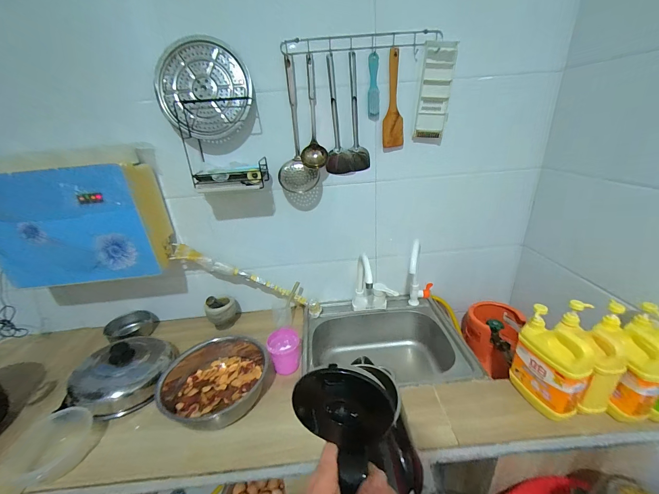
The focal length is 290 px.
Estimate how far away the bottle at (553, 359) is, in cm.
68.2
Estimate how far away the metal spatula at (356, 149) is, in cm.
88.7
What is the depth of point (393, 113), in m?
0.873
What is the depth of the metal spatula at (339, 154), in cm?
88.5
